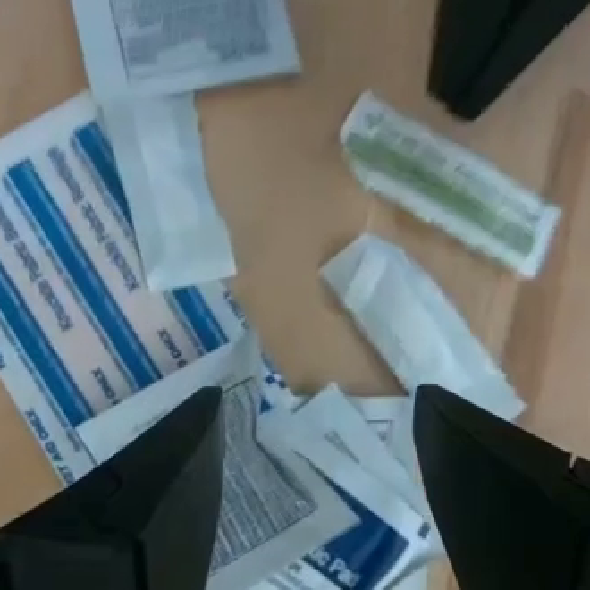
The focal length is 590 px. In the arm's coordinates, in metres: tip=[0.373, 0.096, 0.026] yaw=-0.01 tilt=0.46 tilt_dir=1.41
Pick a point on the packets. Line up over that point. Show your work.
Packets: pixel (247, 360)
Going straight down, the gripper lands at: (309, 408)
Error right in the picture ≈ -0.015 m
Error up in the picture ≈ 0.012 m
Picture right, in the arm's axes = (cos(yaw), sin(yaw)) = (cos(-0.01), sin(-0.01)) = (1.000, -0.010)
Picture up, in the arm's axes = (-sin(yaw), cos(yaw)) = (0.010, 1.000)
Move = error right · picture right + error up · picture up = -0.015 · (1.000, -0.010) + 0.012 · (0.010, 1.000) = (-0.015, 0.012) m
Target = tip + move = (0.373, 0.096) + (-0.015, 0.012) = (0.358, 0.108) m
Length of the move = √((-0.015)² + 0.012²) = 0.019 m
Lined up before the move (within 0.02 m)? 0.019 < 0.02, so yes
